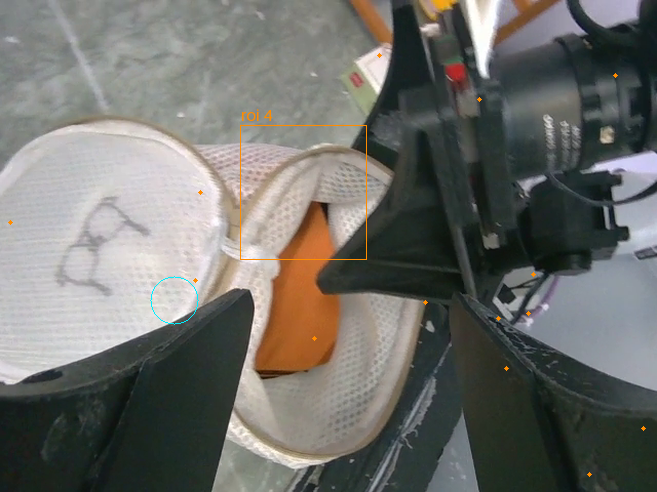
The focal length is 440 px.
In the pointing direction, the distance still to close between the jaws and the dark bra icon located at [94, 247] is 64 mm.
